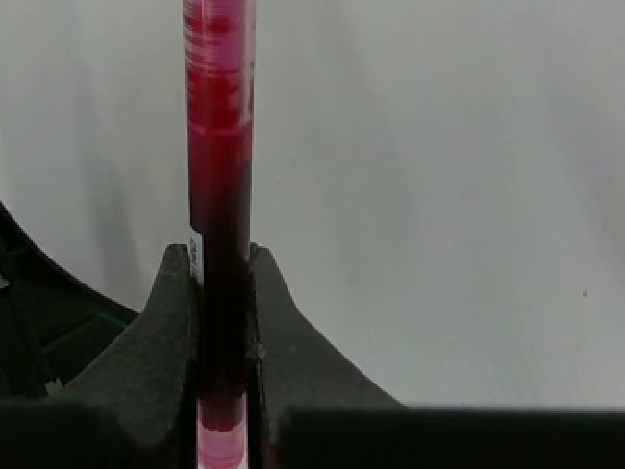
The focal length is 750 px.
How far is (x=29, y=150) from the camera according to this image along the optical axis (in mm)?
401

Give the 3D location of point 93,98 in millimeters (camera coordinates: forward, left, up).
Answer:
(389, 117, 72)

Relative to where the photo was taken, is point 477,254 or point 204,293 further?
point 477,254

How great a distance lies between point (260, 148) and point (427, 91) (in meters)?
0.08

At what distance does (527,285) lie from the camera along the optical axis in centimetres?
29.2

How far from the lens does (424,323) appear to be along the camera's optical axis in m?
0.30

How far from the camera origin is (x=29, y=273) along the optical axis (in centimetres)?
28.7

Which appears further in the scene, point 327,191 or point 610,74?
point 327,191

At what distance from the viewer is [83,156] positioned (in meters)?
0.39

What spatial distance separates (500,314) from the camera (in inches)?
11.60

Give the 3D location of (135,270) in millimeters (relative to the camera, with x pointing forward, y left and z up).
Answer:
(362, 86, -17)

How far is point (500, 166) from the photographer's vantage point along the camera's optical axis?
0.30 metres

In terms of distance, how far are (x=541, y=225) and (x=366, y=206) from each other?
0.228 ft

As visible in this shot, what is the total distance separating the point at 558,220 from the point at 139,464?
0.27m

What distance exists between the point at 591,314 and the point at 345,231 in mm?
99

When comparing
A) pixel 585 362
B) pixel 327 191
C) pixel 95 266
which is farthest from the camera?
pixel 95 266

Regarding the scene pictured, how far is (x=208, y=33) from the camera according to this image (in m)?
0.09

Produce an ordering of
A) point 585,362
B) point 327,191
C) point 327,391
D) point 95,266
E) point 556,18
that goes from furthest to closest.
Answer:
point 95,266 > point 327,191 > point 556,18 > point 585,362 > point 327,391

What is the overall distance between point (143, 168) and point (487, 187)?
167 millimetres

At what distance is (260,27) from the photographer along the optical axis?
35.5 cm

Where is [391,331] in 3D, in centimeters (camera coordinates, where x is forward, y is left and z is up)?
(30.9, -3.1, -3.8)

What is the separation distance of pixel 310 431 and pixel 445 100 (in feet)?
0.95
